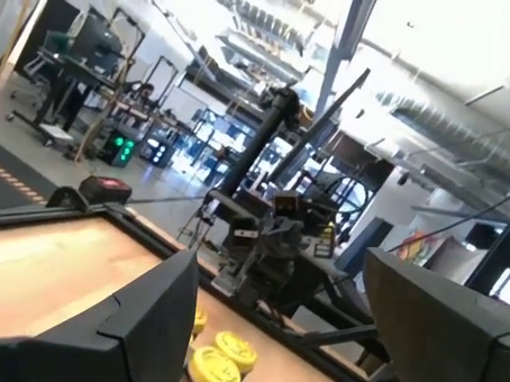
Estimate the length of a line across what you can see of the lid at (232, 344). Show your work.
Real span ≈ 4.6 cm
Endpoints: (220, 332), (253, 366)
Span in pixels = √((253 - 220)² + (366 - 332)²) = 47 px
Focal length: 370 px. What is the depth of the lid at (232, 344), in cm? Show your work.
Depth = focal length · real span / span in pixels = 370 · 4.6 / 47 = 36.2 cm
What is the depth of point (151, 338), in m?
0.07
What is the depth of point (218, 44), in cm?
549.6
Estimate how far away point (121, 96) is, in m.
4.86
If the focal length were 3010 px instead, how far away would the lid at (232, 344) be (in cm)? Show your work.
Depth = focal length · real span / span in pixels = 3010 · 4.6 / 47 = 294.6 cm
